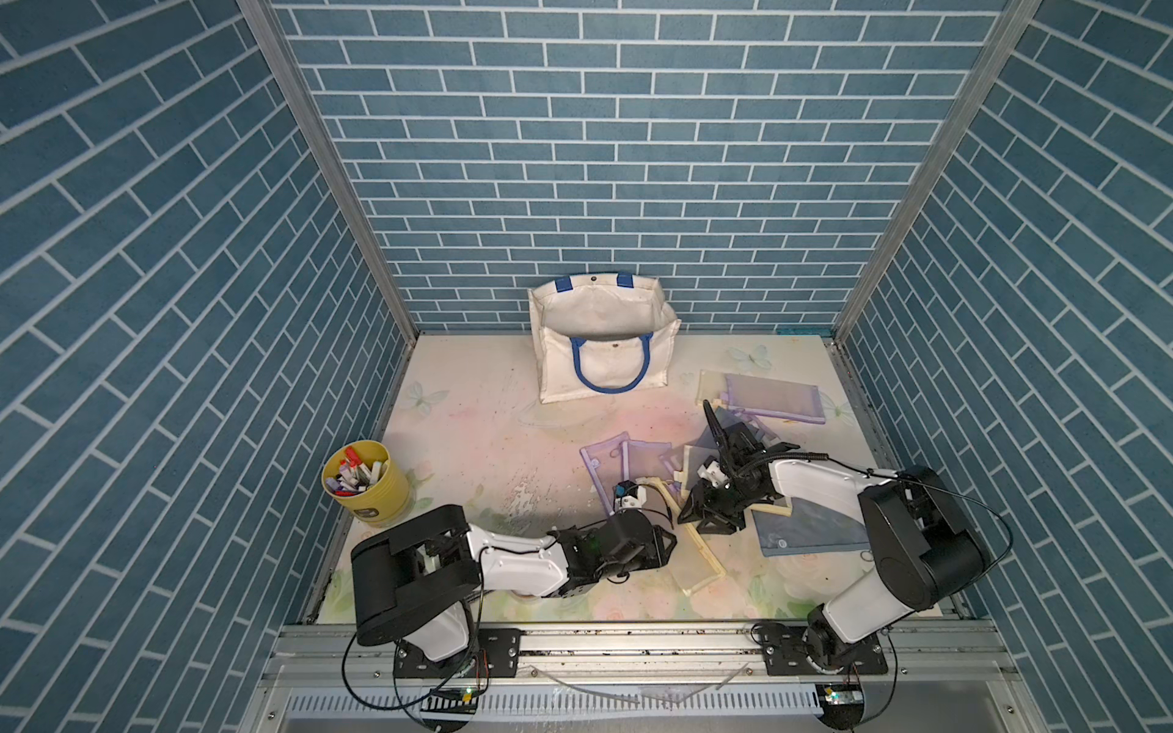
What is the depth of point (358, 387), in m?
1.017
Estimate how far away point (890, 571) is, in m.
0.484
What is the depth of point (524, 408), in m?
1.079
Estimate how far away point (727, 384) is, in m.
1.117
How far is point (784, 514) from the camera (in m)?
0.903
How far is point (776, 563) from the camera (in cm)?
85.4
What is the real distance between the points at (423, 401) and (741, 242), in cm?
85.3
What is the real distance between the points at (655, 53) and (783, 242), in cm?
50.0
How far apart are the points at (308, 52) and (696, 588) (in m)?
1.131
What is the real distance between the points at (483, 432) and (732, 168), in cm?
78.6
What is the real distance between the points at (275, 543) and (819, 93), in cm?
123.3
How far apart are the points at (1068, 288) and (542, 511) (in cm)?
93.3
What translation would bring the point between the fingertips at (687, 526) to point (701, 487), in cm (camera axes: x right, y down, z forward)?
1.4, -9.0, -6.0
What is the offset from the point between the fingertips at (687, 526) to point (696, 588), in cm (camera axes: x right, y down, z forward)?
-0.1, 7.6, -9.5
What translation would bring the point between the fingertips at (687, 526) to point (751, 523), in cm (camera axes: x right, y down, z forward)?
13.2, 0.2, 2.4
